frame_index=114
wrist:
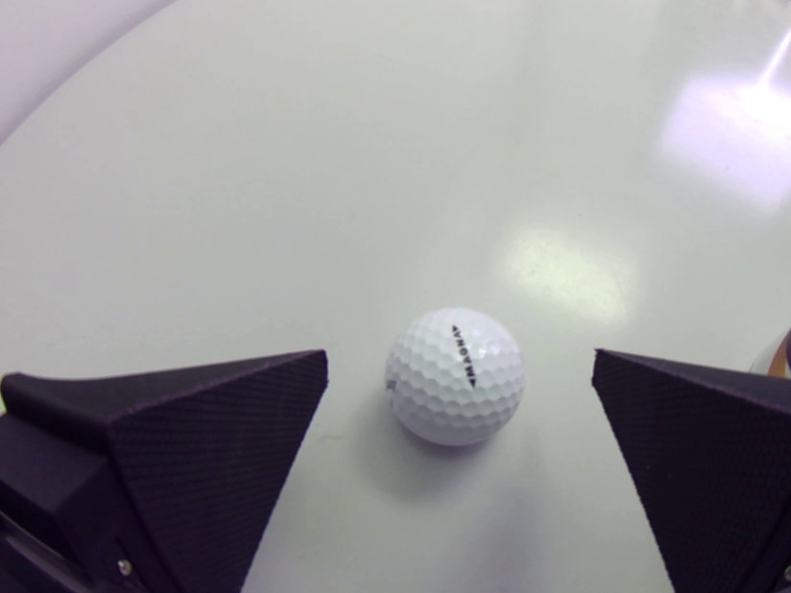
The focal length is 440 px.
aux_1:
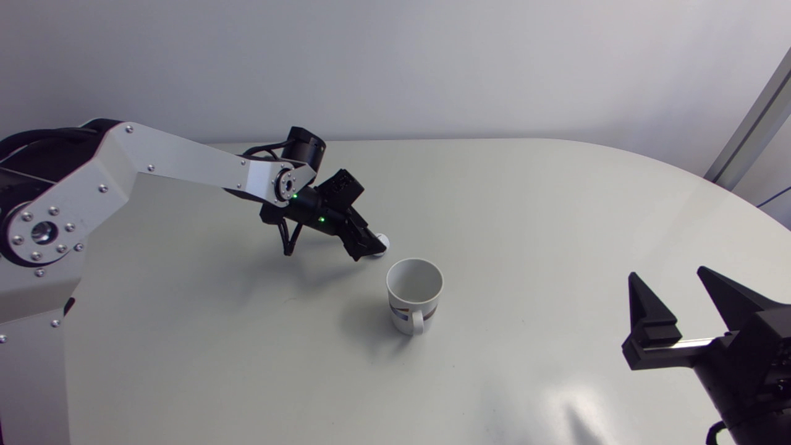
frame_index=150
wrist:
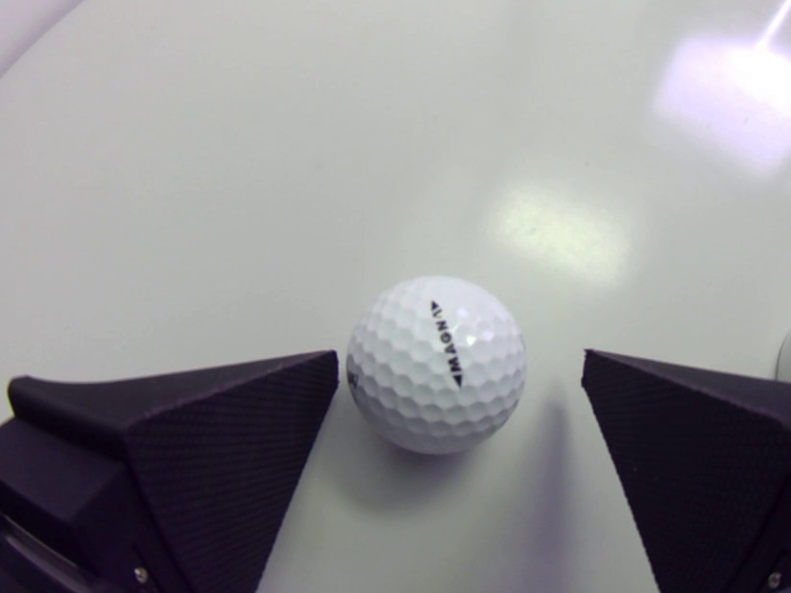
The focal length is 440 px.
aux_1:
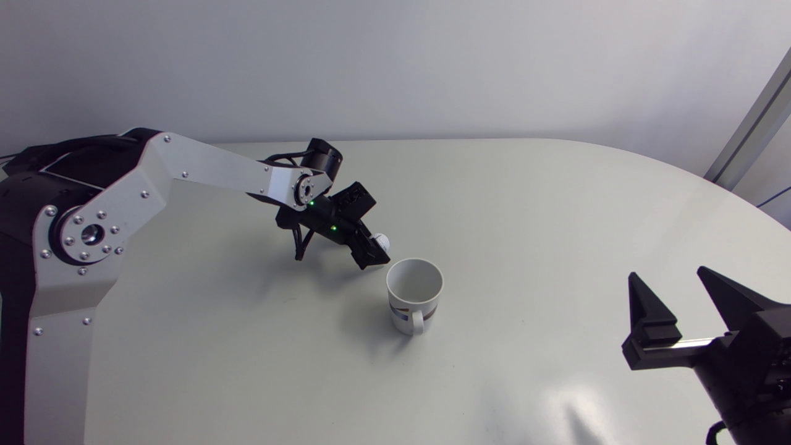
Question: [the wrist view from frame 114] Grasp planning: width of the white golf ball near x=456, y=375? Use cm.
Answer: 4.1

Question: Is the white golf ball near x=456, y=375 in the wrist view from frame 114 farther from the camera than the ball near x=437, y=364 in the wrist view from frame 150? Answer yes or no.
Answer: Yes

